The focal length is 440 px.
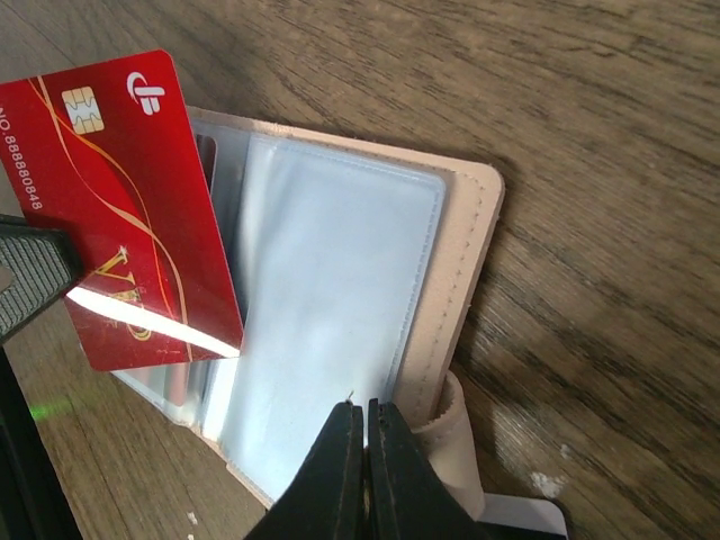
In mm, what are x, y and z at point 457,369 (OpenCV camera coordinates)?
(21, 21, 93)

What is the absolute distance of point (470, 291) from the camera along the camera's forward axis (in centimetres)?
8.9

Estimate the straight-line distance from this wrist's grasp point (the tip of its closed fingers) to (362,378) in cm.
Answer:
1.2

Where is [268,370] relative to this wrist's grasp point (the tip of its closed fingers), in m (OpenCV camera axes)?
(-0.027, -0.006, 0.029)

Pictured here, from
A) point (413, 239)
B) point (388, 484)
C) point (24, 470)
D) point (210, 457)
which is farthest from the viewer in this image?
point (24, 470)

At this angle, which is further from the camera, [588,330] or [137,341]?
[137,341]

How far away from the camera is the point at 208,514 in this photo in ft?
0.49

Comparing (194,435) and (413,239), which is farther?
(194,435)

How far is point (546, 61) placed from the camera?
81 mm

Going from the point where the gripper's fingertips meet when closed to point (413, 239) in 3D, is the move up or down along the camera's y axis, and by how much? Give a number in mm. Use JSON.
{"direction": "up", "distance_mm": 41}

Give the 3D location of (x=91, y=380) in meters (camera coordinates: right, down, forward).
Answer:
(-0.122, 0.051, 0.199)

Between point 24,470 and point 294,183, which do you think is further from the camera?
point 24,470

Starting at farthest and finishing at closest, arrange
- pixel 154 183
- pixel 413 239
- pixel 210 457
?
pixel 210 457 > pixel 154 183 > pixel 413 239

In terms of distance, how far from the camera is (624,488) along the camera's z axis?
2.97 inches

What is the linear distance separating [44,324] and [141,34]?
0.16m

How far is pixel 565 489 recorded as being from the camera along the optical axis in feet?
0.27

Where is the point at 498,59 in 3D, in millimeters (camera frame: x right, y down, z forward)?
(28, -42, 86)

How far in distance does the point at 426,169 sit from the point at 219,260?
0.210 ft

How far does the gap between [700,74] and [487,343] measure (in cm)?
5.7

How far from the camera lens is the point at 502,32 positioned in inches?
3.37

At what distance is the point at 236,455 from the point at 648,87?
0.14 m

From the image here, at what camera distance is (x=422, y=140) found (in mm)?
97

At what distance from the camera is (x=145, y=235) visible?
0.12m

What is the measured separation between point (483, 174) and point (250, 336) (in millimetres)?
79

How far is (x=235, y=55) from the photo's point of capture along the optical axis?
13.3 centimetres

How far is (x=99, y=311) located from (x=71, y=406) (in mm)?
119

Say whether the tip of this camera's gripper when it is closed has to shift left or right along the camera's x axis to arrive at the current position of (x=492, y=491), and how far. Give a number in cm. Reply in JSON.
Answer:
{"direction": "right", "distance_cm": 2.6}
